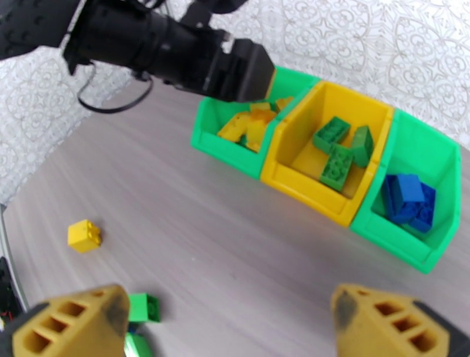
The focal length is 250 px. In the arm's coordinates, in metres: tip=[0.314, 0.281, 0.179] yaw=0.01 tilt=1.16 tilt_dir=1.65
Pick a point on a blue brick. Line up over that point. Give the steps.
Blue brick: at (422, 222)
Going straight down, the gripper lands at: (262, 327)
Offset right in the picture ≈ 0.211 m
Offset up in the picture ≈ 0.084 m
Picture right, in the arm's axes = (cos(yaw), sin(yaw)) = (cos(0.01), sin(0.01)) = (1.000, 0.010)
Picture up, in the arm's axes = (-sin(yaw), cos(yaw)) = (-0.010, 1.000)
Move = offset right × picture right + offset up × picture up = 0.211 × (1.000, 0.010) + 0.084 × (-0.010, 1.000) = (0.210, 0.086) m
New position = tip + move = (0.314, 0.281) + (0.210, 0.086) = (0.524, 0.367) m
Distance to move = √(0.210² + 0.086²) = 0.227 m
Lined up to begin with (within 0.02 m)? 0.227 ≥ 0.02, so no
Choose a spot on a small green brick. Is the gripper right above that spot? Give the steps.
Small green brick: at (335, 172)
Going straight down, the gripper lands at: (262, 327)
Offset right in the picture ≈ 0.106 m
Offset up in the picture ≈ 0.173 m
Picture right, in the arm's axes = (cos(yaw), sin(yaw)) = (cos(0.01), sin(0.01)) = (1.000, 0.010)
Picture up, in the arm's axes = (-sin(yaw), cos(yaw)) = (-0.010, 1.000)
Move = offset right × picture right + offset up × picture up = 0.106 × (1.000, 0.010) + 0.173 × (-0.010, 1.000) = (0.104, 0.174) m
New position = tip + move = (0.314, 0.281) + (0.104, 0.174) = (0.418, 0.455) m
Distance to move = √(0.104² + 0.174²) = 0.203 m
Lined up (within 0.02 m)? 0.203 ≥ 0.02, so no
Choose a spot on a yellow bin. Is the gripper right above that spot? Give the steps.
Yellow bin: at (356, 108)
Going straight down, the gripper lands at: (262, 327)
Offset right in the picture ≈ 0.163 m
Offset up in the picture ≈ 0.259 m
Picture right, in the arm's axes = (cos(yaw), sin(yaw)) = (cos(0.01), sin(0.01)) = (1.000, 0.010)
Picture up, in the arm's axes = (-sin(yaw), cos(yaw)) = (-0.010, 1.000)
Move = offset right × picture right + offset up × picture up = 0.163 × (1.000, 0.010) + 0.259 × (-0.010, 1.000) = (0.160, 0.261) m
New position = tip + move = (0.314, 0.281) + (0.160, 0.261) = (0.474, 0.542) m
Distance to move = √(0.160² + 0.261²) = 0.306 m
Lined up (within 0.02 m)? 0.306 ≥ 0.02, so no
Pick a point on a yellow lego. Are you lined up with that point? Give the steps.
Yellow lego: at (84, 233)
Going straight down, the gripper lands at: (262, 327)
Offset right in the picture ≈ -0.230 m
Offset up in the picture ≈ 0.103 m
Picture right, in the arm's axes = (cos(yaw), sin(yaw)) = (cos(0.01), sin(0.01)) = (1.000, 0.010)
Picture up, in the arm's axes = (-sin(yaw), cos(yaw)) = (-0.010, 1.000)
Move = offset right × picture right + offset up × picture up = -0.230 × (1.000, 0.010) + 0.103 × (-0.010, 1.000) = (-0.231, 0.101) m
New position = tip + move = (0.314, 0.281) + (-0.231, 0.101) = (0.083, 0.382) m
Distance to move = √((-0.231)² + 0.101²) = 0.252 m
Lined up (within 0.02 m)? 0.252 ≥ 0.02, so no
